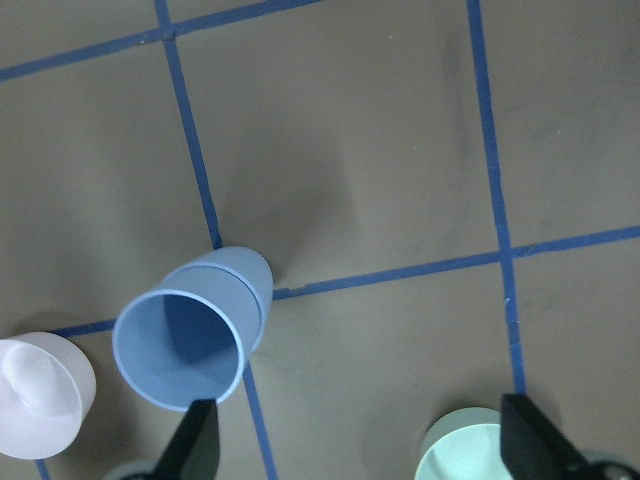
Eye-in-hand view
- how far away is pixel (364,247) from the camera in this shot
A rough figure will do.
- I'd estimate 0.41m.
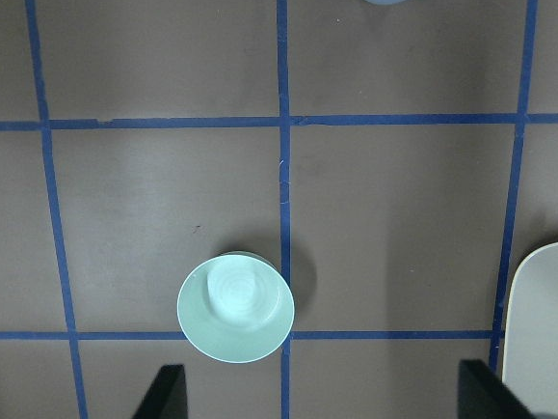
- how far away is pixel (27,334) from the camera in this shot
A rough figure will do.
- I'd estimate 0.52m.
